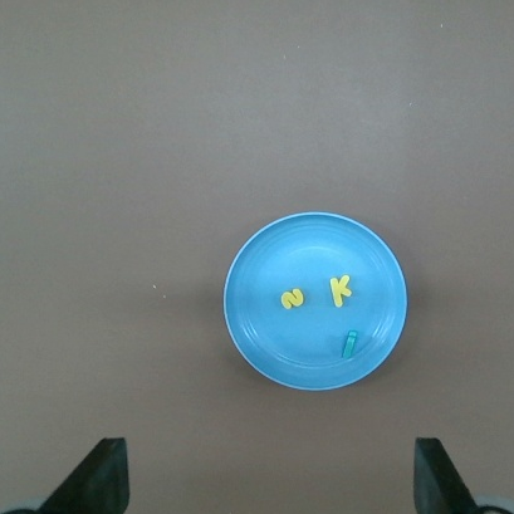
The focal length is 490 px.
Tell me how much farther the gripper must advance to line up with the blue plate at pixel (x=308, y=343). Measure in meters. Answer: I'd say 0.387 m.
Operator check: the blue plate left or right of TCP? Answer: Right.
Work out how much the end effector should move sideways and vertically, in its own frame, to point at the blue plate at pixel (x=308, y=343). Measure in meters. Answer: It's 0.016 m to the right and 0.062 m down.
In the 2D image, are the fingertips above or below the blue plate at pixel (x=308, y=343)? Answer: In the 2D image, the fingertips are below the blue plate at pixel (x=308, y=343).
